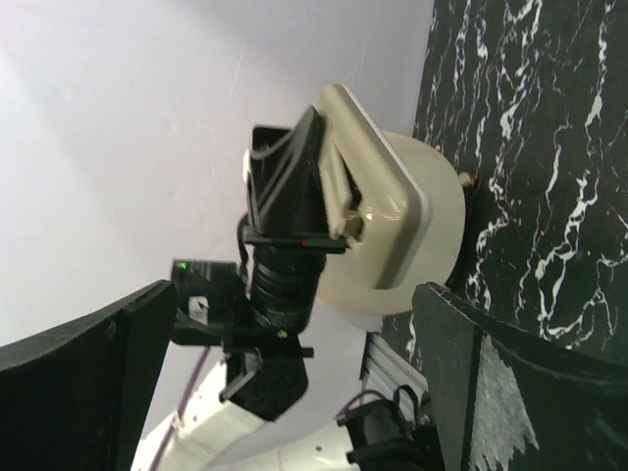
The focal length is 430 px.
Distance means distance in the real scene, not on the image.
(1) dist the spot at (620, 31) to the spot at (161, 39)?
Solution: 0.607 metres
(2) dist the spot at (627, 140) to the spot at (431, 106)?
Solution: 0.385 metres
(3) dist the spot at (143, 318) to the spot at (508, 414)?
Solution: 0.095 metres
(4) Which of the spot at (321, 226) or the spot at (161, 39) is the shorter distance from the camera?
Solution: the spot at (321, 226)
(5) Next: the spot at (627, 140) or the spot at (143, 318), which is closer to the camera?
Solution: the spot at (143, 318)
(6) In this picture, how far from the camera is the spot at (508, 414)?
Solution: 0.078 metres
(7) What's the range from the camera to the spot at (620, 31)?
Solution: 0.389 metres
